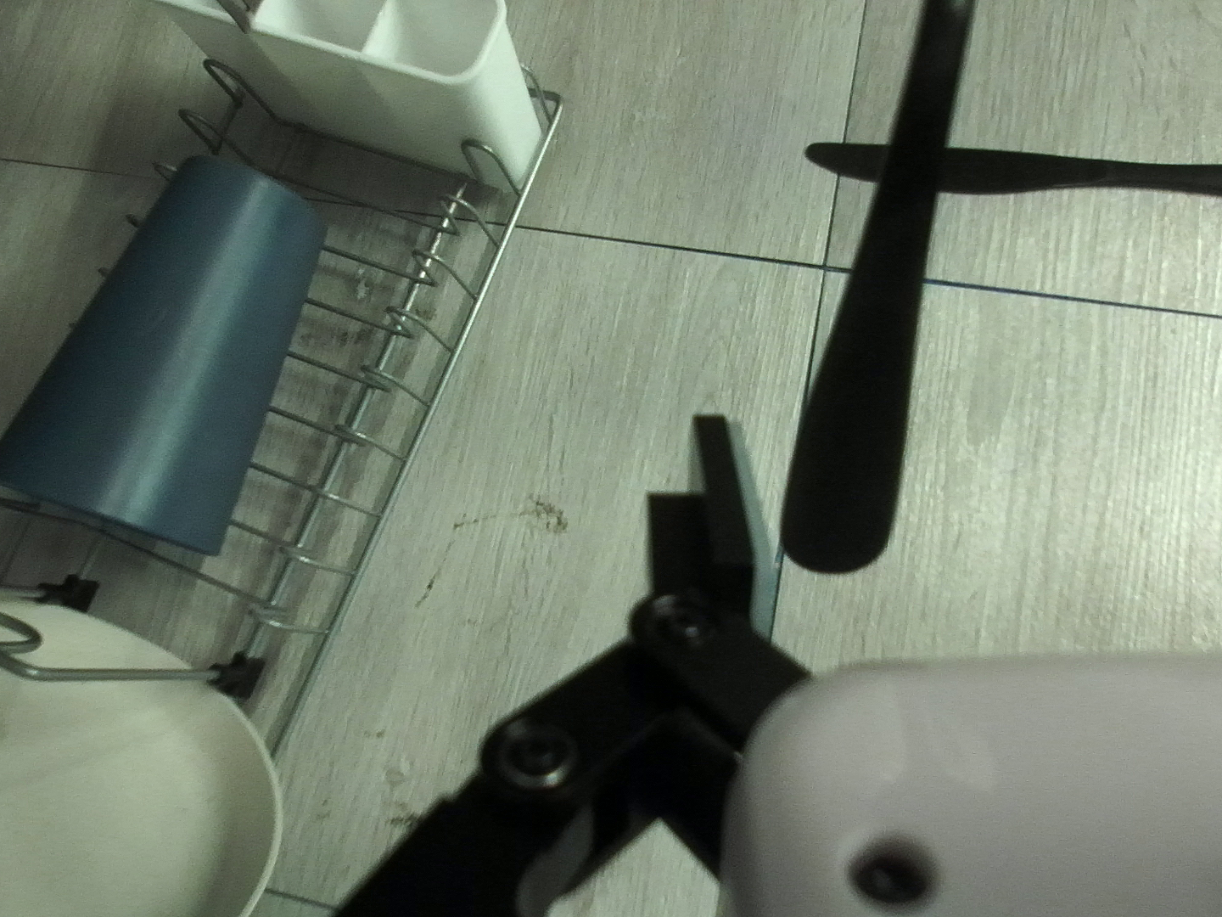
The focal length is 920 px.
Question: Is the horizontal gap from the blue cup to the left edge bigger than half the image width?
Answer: no

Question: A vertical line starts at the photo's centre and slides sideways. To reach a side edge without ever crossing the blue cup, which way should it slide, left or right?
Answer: right

